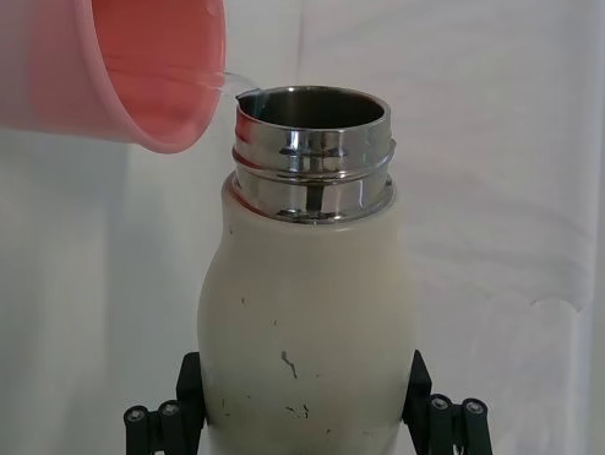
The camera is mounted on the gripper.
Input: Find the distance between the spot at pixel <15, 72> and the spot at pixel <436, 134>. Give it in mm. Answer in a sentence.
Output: Measured in 3D, the distance from the spot at pixel <15, 72> to the spot at pixel <436, 134> is 426 millimetres.
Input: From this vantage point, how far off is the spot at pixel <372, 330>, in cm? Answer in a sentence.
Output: Looking through the camera, the spot at pixel <372, 330> is about 13.1 centimetres away.
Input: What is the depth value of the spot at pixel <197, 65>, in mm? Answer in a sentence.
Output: From the lens, the spot at pixel <197, 65> is about 150 millimetres away.
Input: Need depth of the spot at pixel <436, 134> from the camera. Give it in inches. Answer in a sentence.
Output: The camera sees the spot at pixel <436, 134> at a depth of 18.8 inches.
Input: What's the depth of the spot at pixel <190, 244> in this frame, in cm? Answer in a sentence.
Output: The spot at pixel <190, 244> has a depth from the camera of 31.2 centimetres.
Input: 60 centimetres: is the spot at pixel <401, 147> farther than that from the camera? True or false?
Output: false
